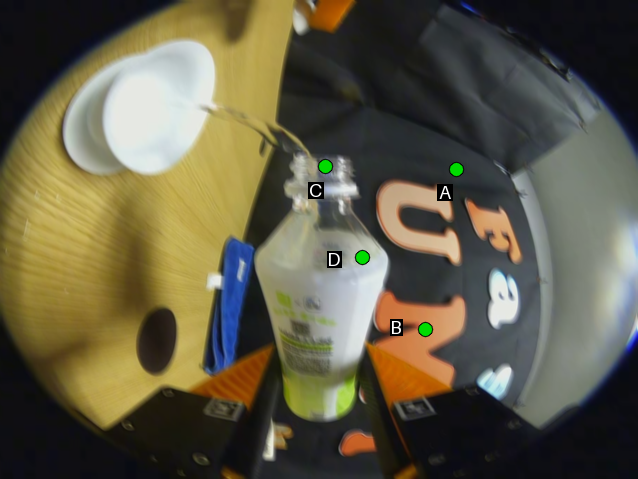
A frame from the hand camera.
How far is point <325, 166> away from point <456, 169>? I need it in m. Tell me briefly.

Close to 0.853 m.

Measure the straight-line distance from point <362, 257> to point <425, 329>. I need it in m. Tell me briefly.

Just about 0.559 m.

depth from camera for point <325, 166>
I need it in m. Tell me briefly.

Somewhere near 0.087 m.

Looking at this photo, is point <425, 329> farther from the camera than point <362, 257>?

yes

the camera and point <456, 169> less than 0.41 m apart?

no

